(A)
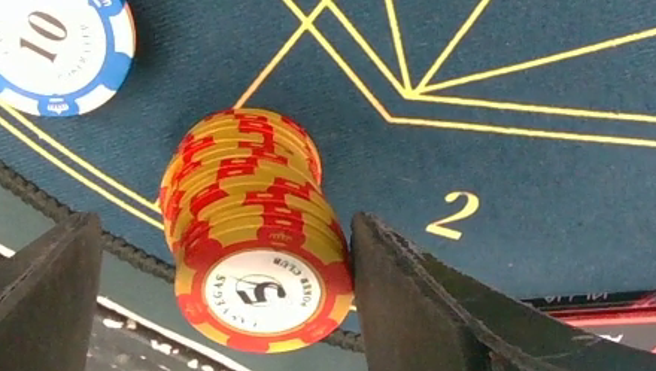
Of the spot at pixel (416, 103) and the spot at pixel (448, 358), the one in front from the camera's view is the spot at pixel (448, 358).
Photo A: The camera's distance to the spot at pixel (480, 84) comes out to 16.8 cm.
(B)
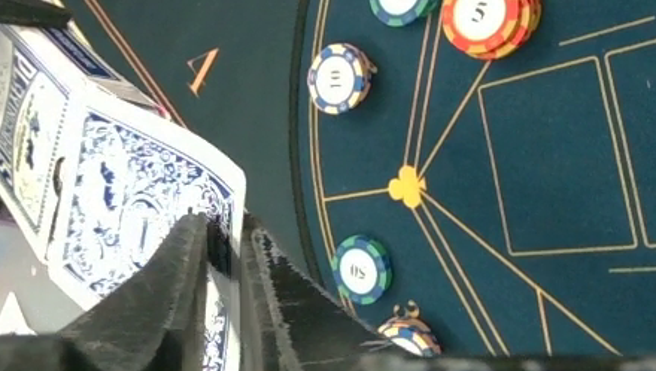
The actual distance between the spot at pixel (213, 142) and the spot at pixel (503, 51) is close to 24.8 cm.
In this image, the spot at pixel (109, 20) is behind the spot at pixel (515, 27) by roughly 26.7 cm.
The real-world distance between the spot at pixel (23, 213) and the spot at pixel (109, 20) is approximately 42.0 cm.
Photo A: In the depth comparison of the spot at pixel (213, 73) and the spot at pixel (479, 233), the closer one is the spot at pixel (213, 73).
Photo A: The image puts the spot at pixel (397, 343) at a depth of 11.2 cm.
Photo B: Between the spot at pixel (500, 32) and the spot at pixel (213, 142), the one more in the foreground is the spot at pixel (500, 32).
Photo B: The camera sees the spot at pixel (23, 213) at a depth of 21.3 cm.
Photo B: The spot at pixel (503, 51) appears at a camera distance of 32.5 cm.
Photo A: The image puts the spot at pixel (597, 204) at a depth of 19.3 cm.
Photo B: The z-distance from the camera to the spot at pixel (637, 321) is 31.8 cm.
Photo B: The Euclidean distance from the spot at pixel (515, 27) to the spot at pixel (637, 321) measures 14.5 cm.
